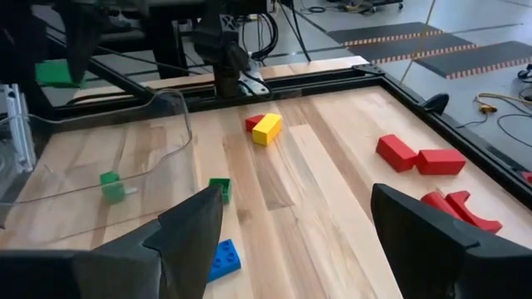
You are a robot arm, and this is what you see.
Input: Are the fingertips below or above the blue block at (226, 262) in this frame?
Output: Above
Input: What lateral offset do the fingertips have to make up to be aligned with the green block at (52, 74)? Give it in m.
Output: 0.239 metres left
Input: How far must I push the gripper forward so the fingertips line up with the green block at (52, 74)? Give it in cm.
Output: 19.2 centimetres
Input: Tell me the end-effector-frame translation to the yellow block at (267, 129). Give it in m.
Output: 0.016 metres left, then 0.080 metres down, then 0.376 metres forward
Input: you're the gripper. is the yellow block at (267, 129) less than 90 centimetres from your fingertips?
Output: Yep
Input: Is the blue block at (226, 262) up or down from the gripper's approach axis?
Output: Down
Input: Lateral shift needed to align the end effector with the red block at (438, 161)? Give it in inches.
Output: 9.9 inches right
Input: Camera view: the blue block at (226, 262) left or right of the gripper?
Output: Left
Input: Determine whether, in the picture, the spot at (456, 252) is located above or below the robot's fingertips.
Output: Below
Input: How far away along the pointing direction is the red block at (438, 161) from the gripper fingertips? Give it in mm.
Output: 287 millimetres
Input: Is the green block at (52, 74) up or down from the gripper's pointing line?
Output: Up
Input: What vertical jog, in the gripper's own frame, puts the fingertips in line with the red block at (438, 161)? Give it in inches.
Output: 4.2 inches down
